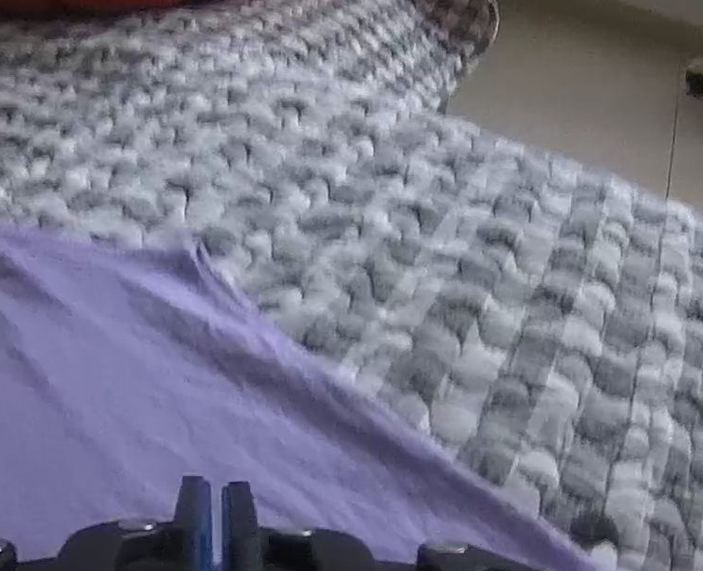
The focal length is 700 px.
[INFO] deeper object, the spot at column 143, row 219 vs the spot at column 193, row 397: the spot at column 143, row 219
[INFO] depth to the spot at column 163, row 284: 25.4 centimetres
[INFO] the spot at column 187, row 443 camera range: 20.4 centimetres
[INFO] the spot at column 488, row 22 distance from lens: 72.5 centimetres
